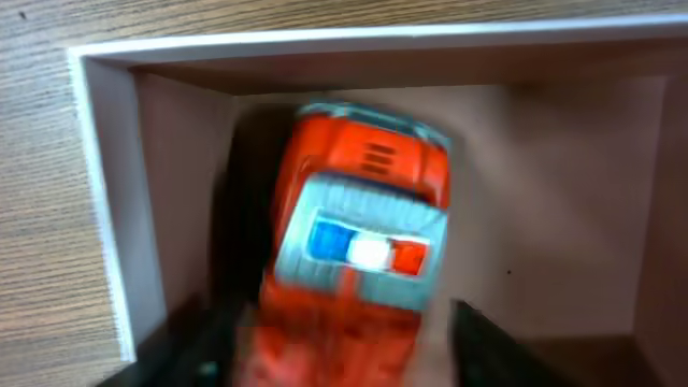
Estimate how far the car at <360, 215> sits to the left or right of the gripper tips. Give it in cm.
0.5 right

How far forward is the car at <360, 215>, measured from the fingertips along where the gripper points? Give it in cm. Number only.
0.9

Does pointing the jaws straight at the car at <360, 215> require an upward or a downward shift in the gripper camera image?
up

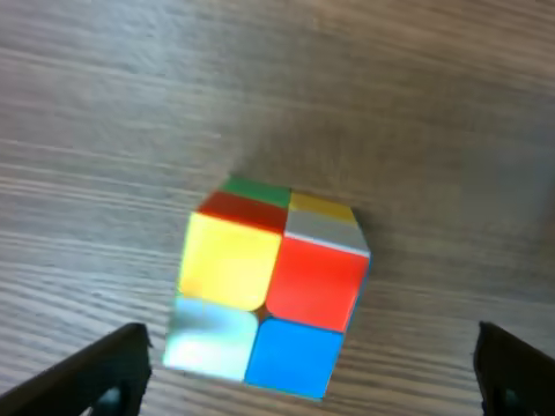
Estimate how far the colour cube at <273, 283> sits to the left or right of the gripper tips. Give it in cm.
1.0 left

How far forward is the colour cube at <273, 283>, measured from the fingertips along where the gripper points? Give it in cm. Number only.
1.0

Does pointing the jaws straight at the colour cube at <273, 283> require an upward or a downward shift in the gripper camera image?
up

